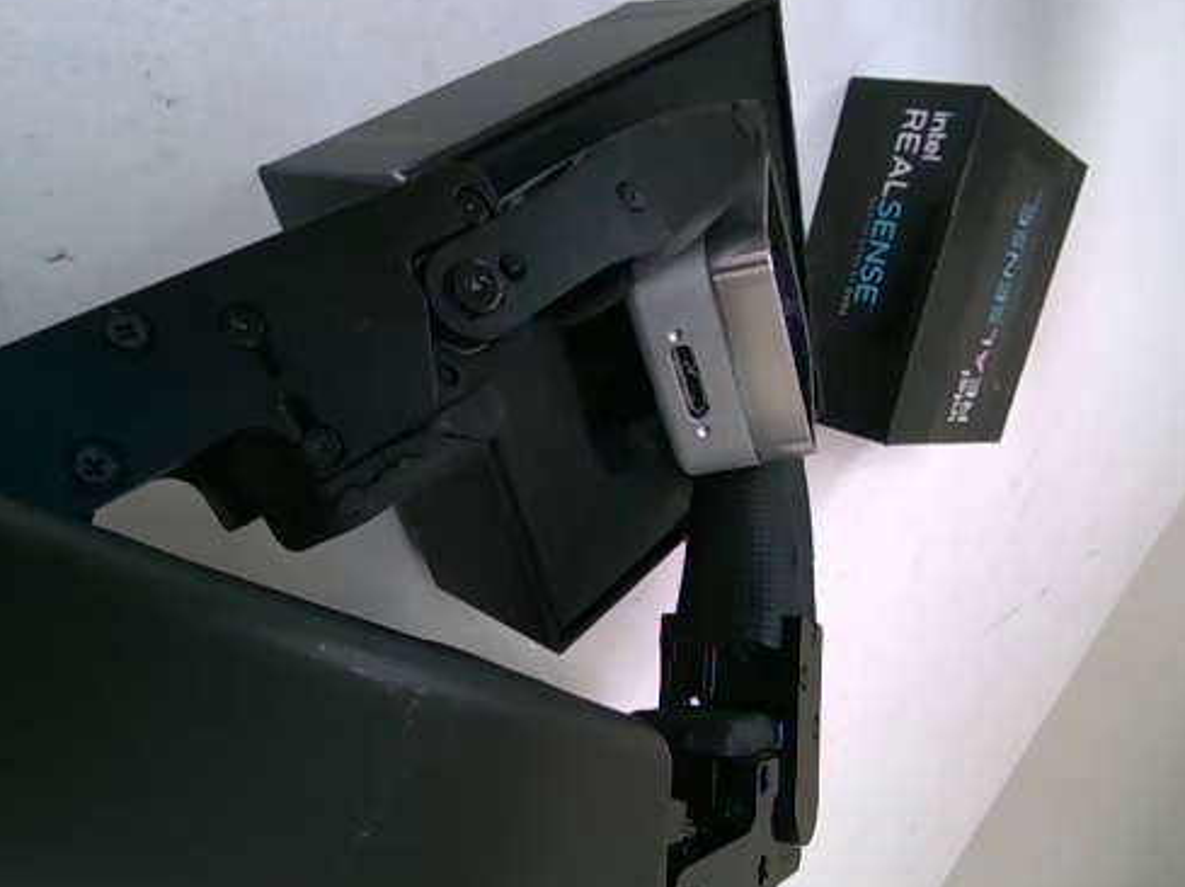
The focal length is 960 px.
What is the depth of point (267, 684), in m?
0.061
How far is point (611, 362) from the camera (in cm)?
15.0
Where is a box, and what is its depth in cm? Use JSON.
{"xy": [946, 197], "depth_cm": 23.8}
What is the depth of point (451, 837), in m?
0.073
